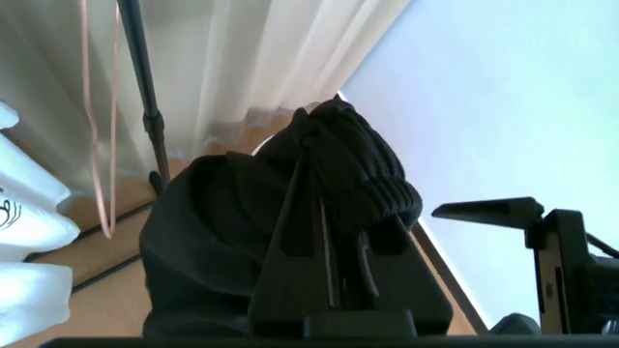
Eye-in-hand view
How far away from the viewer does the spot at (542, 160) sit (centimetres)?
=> 97.9 cm
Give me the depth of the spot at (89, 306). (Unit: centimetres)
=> 106.7 cm
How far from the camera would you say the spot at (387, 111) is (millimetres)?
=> 1413 mm
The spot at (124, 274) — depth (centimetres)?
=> 113.4 cm
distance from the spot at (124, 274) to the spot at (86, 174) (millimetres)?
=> 404 mm
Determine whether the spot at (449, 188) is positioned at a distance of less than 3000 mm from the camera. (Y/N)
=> Y
